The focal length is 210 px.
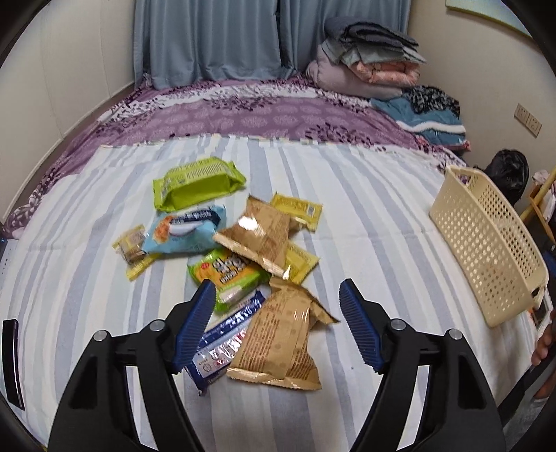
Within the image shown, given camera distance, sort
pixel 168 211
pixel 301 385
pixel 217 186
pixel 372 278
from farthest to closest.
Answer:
pixel 217 186 → pixel 168 211 → pixel 372 278 → pixel 301 385

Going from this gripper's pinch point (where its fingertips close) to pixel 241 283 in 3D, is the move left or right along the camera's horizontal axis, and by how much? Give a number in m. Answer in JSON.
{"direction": "left", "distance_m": 0.035}

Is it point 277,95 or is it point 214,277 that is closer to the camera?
point 214,277

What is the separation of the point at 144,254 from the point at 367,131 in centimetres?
86.0

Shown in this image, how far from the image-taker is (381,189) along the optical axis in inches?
14.74

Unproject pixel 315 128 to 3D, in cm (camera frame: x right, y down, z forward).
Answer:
(14.0, -35.7, 70.2)

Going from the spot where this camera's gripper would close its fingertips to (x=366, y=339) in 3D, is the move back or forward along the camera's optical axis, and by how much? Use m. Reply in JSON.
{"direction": "back", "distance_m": 0.059}

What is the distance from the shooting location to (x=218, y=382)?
0.518ft

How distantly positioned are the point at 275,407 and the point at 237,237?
175 millimetres

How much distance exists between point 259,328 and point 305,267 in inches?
3.71

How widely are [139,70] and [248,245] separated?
142.8 centimetres

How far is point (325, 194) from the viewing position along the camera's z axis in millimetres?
349

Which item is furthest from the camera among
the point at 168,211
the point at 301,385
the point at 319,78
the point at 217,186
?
the point at 319,78

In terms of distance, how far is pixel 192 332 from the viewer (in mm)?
76

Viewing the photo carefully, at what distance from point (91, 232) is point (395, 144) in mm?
960

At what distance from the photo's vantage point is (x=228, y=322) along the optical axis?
0.589 feet

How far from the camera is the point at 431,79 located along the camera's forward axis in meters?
0.865

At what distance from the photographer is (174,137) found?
0.606 meters

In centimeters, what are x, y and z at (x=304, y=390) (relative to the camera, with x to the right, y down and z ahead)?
(2.7, 15.1, 15.5)

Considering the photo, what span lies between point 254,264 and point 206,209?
0.096 m

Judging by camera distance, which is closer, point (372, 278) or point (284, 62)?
point (372, 278)

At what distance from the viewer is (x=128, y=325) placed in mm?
180

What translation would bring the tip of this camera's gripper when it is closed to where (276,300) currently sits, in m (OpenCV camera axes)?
(0.001, 0.031, 0.057)

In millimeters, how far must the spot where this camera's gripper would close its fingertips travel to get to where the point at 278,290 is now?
71

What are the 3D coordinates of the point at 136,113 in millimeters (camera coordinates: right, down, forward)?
(-669, -550, 758)

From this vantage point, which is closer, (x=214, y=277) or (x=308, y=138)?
(x=214, y=277)

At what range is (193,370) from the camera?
0.149 m
